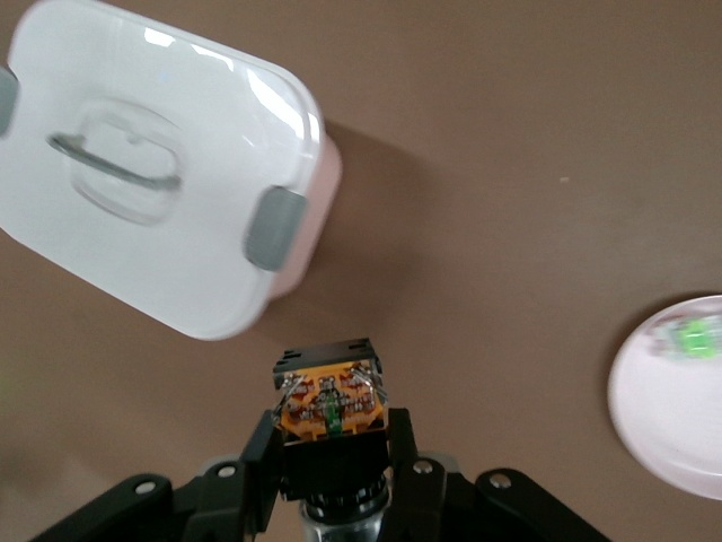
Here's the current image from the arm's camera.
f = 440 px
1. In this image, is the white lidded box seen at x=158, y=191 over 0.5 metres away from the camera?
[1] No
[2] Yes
[1] No
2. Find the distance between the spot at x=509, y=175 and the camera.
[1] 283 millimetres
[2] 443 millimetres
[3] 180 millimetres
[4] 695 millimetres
[2] 443 millimetres
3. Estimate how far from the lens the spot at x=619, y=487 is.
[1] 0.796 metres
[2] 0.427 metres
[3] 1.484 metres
[2] 0.427 metres
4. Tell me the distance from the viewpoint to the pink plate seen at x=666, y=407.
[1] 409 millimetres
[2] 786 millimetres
[1] 409 millimetres
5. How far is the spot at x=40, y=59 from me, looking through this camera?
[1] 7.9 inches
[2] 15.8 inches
[2] 15.8 inches
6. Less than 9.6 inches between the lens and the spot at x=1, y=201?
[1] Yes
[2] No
[2] No
